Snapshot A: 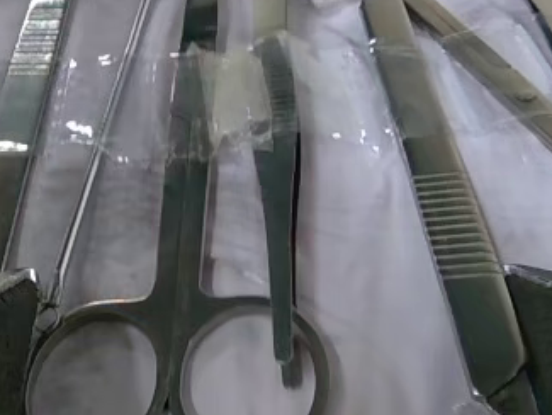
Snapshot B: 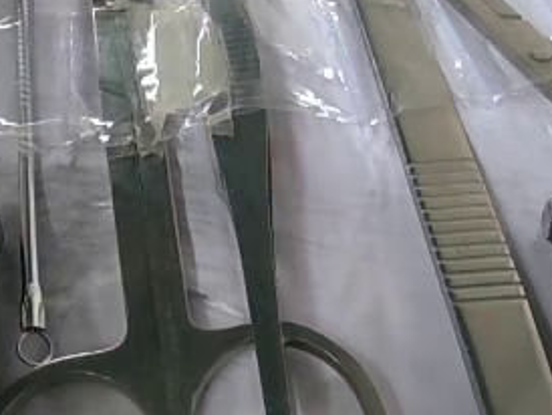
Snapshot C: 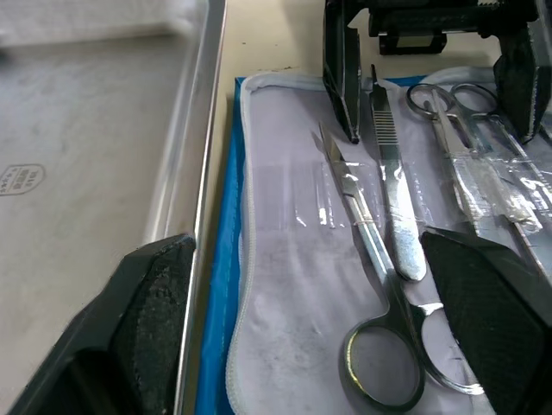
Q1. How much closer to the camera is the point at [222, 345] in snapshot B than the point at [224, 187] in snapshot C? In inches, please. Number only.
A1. 2

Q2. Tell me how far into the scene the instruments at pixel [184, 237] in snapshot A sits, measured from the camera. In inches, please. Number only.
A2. 4

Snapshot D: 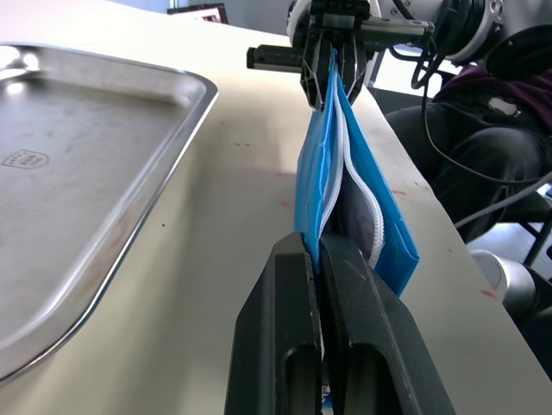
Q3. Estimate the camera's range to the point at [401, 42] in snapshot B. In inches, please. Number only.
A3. 5

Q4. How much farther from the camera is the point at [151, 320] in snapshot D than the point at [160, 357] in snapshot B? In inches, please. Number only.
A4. 2

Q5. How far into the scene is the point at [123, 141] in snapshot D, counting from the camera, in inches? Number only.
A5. 10

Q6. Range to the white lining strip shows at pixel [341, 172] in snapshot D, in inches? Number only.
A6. 4

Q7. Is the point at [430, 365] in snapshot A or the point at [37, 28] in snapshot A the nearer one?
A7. point at [430, 365] in snapshot A

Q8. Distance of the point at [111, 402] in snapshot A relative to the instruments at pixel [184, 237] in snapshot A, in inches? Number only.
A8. 1

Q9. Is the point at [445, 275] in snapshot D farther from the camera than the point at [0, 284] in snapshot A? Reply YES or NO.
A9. YES

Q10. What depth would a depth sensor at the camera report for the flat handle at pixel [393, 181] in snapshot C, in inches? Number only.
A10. 5

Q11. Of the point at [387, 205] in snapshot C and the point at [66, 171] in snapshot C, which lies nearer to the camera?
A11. point at [387, 205] in snapshot C

